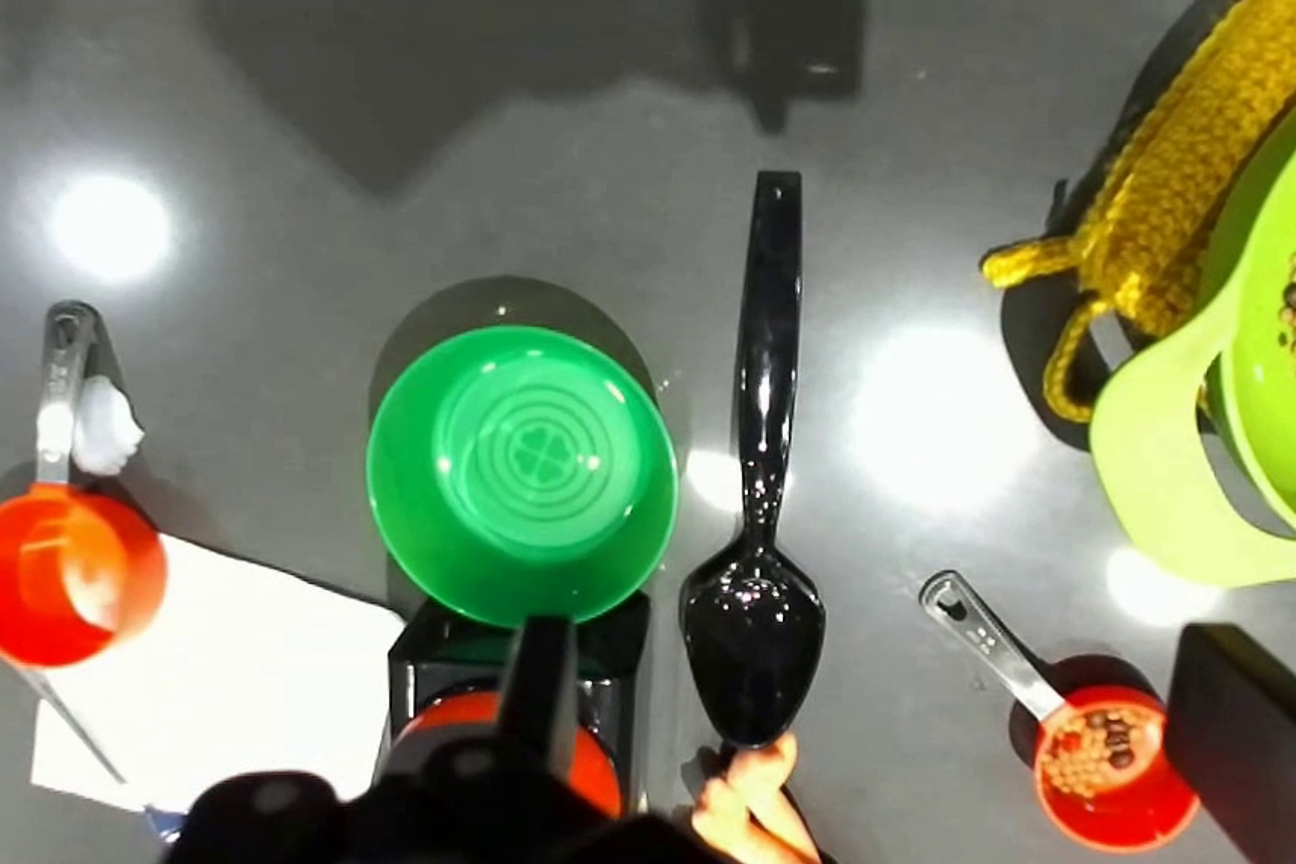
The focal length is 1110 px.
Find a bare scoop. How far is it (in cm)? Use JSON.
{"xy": [62, 575], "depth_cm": 49.4}
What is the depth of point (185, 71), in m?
0.42
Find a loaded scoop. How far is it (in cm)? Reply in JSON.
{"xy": [1127, 820], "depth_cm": 47.1}
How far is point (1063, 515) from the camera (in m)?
0.45
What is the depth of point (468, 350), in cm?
42.8
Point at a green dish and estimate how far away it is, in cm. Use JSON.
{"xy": [521, 477], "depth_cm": 45.9}
